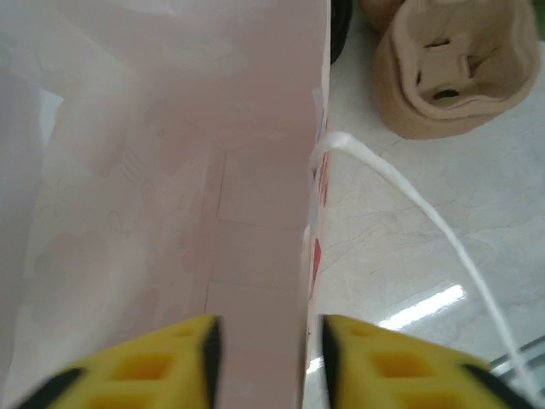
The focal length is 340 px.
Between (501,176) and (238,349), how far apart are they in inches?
12.85

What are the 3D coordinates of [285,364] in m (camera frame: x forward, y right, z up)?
(0.335, 0.018, -0.160)

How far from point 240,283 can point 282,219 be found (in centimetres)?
7.8

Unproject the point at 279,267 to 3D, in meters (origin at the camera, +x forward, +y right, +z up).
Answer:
(0.343, 0.012, -0.063)

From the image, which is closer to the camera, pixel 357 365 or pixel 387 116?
pixel 357 365

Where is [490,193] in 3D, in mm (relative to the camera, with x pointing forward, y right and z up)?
(345, 232, 12)

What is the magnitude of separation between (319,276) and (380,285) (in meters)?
0.063

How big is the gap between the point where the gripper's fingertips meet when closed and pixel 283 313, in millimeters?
259

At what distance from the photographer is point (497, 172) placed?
0.346 m

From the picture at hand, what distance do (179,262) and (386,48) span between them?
25.4 cm

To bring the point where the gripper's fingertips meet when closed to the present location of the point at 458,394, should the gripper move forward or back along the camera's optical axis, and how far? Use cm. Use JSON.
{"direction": "back", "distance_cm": 3.9}

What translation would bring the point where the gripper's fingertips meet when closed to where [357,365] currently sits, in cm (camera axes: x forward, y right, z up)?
(-2.8, 1.7, 0.4)

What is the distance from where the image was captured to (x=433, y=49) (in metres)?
0.292

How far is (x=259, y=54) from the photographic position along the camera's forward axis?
0.646 feet

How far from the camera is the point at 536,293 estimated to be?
0.337 meters

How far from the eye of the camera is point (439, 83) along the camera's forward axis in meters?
0.292

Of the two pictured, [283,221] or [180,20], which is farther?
[283,221]

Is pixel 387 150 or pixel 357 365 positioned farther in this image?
pixel 387 150

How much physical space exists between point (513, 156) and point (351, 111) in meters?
0.176

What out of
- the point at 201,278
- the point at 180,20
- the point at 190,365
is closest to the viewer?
the point at 190,365

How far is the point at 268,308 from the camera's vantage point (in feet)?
1.116

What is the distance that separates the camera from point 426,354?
6.6 centimetres

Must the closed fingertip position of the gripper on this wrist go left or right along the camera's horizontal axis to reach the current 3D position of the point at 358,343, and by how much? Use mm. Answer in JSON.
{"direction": "right", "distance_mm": 19}

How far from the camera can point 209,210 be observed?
1.111ft

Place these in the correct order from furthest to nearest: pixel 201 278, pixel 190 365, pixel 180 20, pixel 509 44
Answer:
pixel 201 278 → pixel 509 44 → pixel 180 20 → pixel 190 365

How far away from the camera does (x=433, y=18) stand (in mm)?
269

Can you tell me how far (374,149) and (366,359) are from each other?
0.312m
